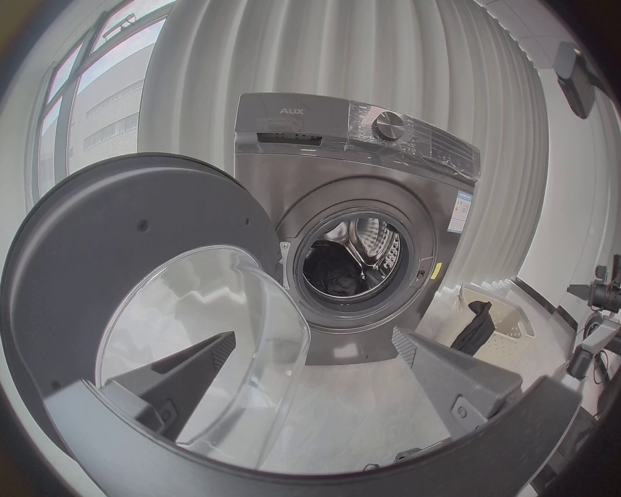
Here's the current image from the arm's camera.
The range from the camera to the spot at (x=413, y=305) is 465 mm.
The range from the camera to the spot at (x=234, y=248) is 192 mm.
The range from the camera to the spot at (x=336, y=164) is 296 mm.
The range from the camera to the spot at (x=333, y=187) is 321 mm.
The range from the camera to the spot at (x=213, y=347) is 75 mm.
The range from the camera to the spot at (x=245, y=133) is 260 mm.
